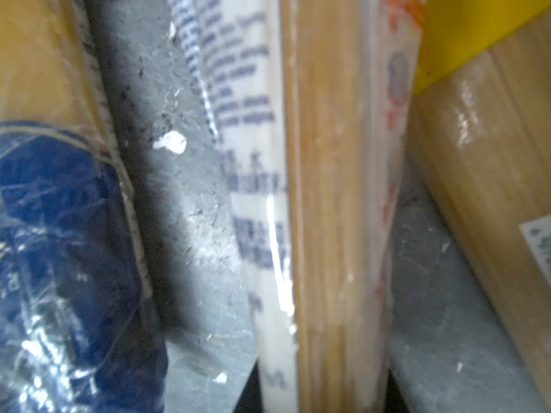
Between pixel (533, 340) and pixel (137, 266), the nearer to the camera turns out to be pixel (533, 340).
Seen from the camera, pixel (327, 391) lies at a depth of 2 inches.
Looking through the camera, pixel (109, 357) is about 4 inches away.
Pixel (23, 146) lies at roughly 4 inches from the camera.
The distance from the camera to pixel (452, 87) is 3 inches.
